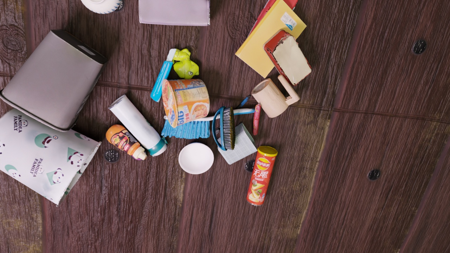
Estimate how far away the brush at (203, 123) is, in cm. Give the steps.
Opposite edges: (163, 118), (254, 110)
Actual span across the line of sight ~ 30.3 cm
Span in pixels = sqrt((254 - 163)**2 + (118 - 110)**2) = 91 px
Focal length ~ 320 px
Depth = focal length * actual span / span in pixels = 320 * 30.3 / 91 = 106.5 cm
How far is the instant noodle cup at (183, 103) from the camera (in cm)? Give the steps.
Opposite edges: (175, 79), (175, 127)
Actual span across the line of sight ~ 14.9 cm
Span in pixels = 127 - 79 = 48 px
Depth = focal length * actual span / span in pixels = 320 * 14.9 / 48 = 99.3 cm
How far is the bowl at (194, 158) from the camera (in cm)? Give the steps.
Opposite edges: (178, 158), (214, 158)
Actual span across the line of sight ~ 12.4 cm
Span in pixels = 214 - 178 = 36 px
Depth = focal length * actual span / span in pixels = 320 * 12.4 / 36 = 110.2 cm
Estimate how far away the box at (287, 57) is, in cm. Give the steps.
Opposite edges: (274, 35), (302, 79)
Actual span across the line of sight ~ 16.2 cm
Span in pixels = sqrt((302 - 274)**2 + (79 - 35)**2) = 52 px
Depth = focal length * actual span / span in pixels = 320 * 16.2 / 52 = 99.7 cm
